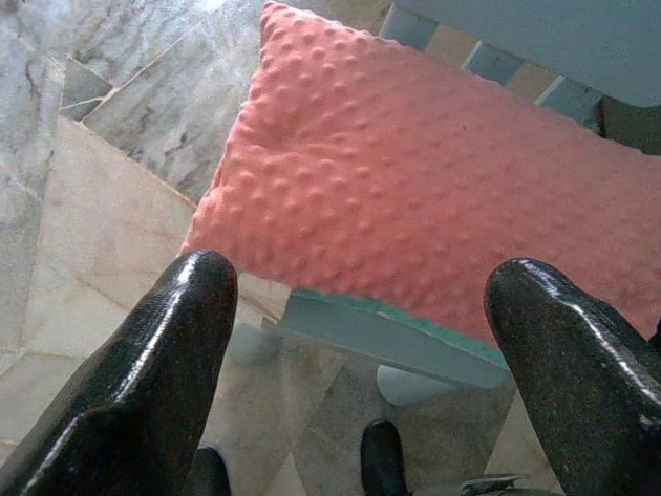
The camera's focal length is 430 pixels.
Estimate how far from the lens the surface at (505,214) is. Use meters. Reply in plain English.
Relative to the camera, the surface at (505,214) sits at a depth of 0.315 meters.

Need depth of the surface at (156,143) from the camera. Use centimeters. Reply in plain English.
The z-distance from the camera to the surface at (156,143) is 78.2 centimeters.

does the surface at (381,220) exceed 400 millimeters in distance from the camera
no

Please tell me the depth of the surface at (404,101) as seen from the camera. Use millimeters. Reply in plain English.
The distance between the lens and the surface at (404,101) is 337 millimeters.

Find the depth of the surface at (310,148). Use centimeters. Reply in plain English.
From where the picture was taken, the surface at (310,148) is about 32.9 centimeters away.

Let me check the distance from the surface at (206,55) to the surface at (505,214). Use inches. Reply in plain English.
The real-world distance between the surface at (206,55) and the surface at (505,214) is approximately 30.3 inches.

